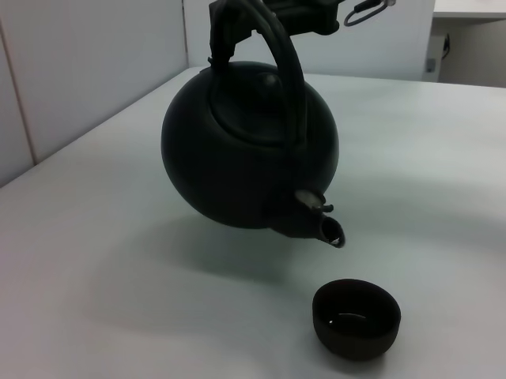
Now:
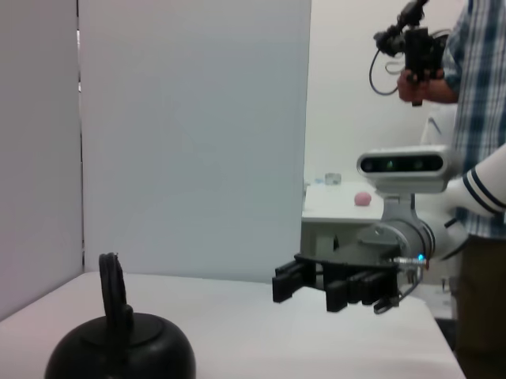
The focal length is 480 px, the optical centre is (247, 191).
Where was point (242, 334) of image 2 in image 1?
[364, 129]
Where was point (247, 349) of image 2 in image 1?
[372, 143]
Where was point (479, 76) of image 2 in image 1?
out of view
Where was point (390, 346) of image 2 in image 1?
out of view
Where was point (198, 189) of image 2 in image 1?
out of view
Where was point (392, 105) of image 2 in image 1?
out of view
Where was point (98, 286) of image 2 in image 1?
hidden
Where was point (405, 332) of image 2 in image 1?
out of view
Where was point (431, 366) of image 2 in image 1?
out of view
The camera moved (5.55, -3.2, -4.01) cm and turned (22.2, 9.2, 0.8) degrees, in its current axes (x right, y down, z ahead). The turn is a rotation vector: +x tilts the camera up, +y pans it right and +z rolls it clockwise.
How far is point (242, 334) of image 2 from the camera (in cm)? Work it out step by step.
Same point in image 1: (364, 129)
Lens distortion: small
With the camera's turn undone = (364, 129) rotated by (-22.2, -9.2, -0.8) degrees = (286, 317)
Disparity in x = 286 − 242 = 44 px
Pixels from centre = 286 − 247 = 39 px
Depth = (focal length × move right − pixels from centre × move ahead) ÷ disparity = (480 × 5.55 − 39 × (-4.01)) ÷ 44 = (2664 − (-156.39)) ÷ 44 = 2820.39 ÷ 44 = 64.1 cm
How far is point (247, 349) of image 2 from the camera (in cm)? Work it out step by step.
Same point in image 1: (372, 143)
Lens distortion: small
With the camera's turn undone = (372, 143) rotated by (-22.2, -9.2, -0.8) degrees = (295, 331)
Disparity in x = 295 − 247 = 48 px
Pixels from centre = 295 − 247 = 48 px
Depth = (focal length × move right − pixels from centre × move ahead) ÷ disparity = (480 × 5.55 − 48 × (-4.01)) ÷ 48 = (2664 − (-192.48)) ÷ 48 = 2856.48 ÷ 48 = 59.5 cm
